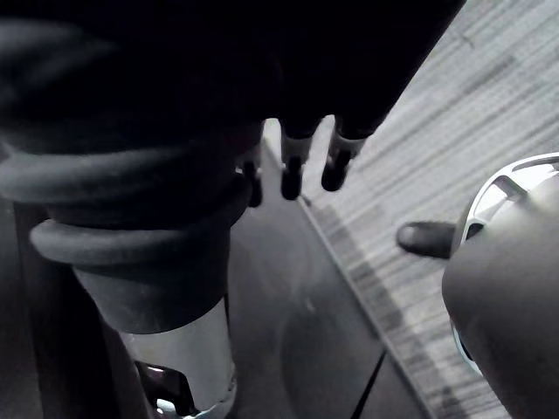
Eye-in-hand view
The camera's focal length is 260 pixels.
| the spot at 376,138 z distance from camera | 598 millimetres |
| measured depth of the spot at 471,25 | 523 millimetres |
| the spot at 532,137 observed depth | 463 millimetres |
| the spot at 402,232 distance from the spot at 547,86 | 349 millimetres |
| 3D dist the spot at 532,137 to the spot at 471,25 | 255 millimetres |
